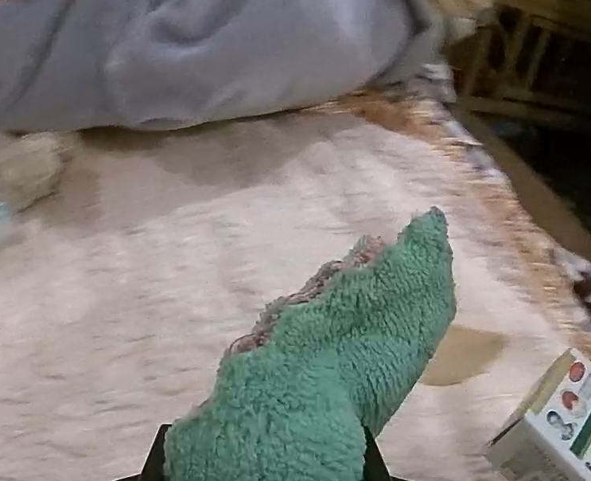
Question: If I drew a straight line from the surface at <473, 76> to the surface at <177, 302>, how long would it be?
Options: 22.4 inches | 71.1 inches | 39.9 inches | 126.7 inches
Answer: 39.9 inches

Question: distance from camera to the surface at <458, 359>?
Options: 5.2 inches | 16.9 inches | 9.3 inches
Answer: 9.3 inches

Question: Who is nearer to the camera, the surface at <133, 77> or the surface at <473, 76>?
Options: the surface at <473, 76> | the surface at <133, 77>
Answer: the surface at <133, 77>

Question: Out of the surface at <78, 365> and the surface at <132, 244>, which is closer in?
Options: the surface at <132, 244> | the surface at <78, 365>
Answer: the surface at <78, 365>

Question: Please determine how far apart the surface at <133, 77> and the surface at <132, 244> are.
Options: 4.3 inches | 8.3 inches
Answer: 4.3 inches

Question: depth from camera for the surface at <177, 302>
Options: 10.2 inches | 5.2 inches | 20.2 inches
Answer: 10.2 inches

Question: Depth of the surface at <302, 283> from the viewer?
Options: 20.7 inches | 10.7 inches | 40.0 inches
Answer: 10.7 inches

